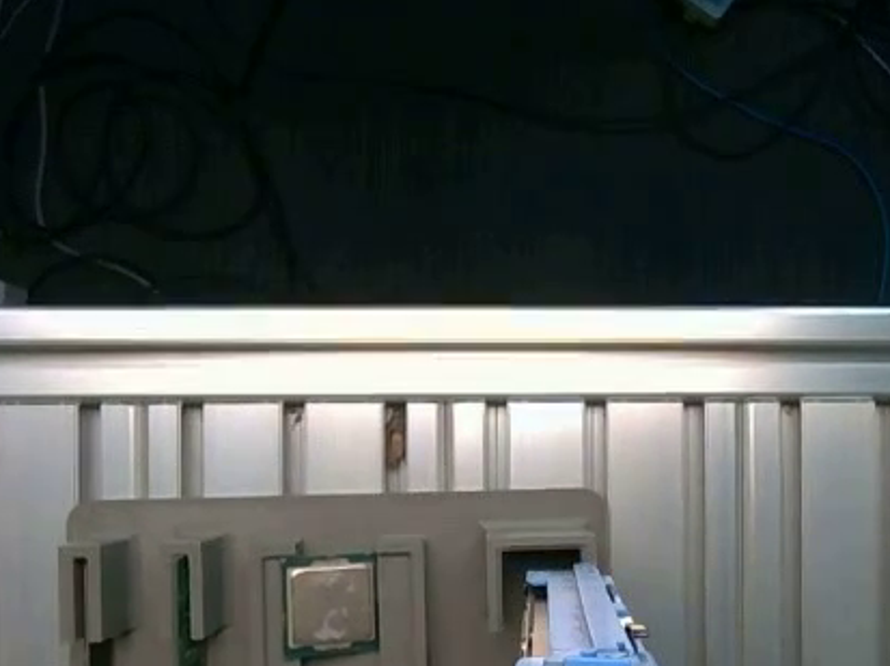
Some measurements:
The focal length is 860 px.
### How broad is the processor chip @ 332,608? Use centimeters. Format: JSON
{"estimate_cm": 3.2}

